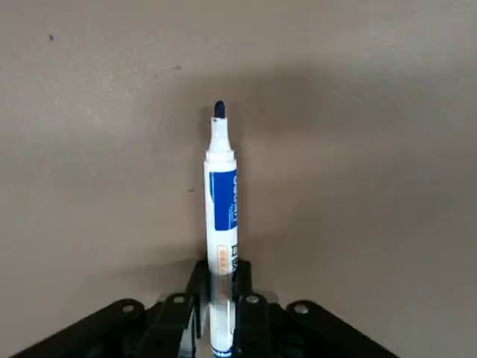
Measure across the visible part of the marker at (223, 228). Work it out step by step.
Actual size: about 1.4 cm
Opposite edges: (206, 229), (236, 228)
Apparent size = sqrt((236 - 206)^2 + (229 - 228)^2) = 30 px
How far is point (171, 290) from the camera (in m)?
0.16
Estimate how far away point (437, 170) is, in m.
0.14
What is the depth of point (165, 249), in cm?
15.1
